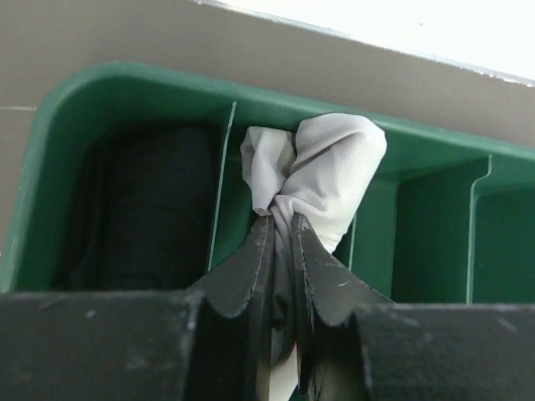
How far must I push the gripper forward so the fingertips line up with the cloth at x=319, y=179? 0.4 in
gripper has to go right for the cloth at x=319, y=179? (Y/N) Y
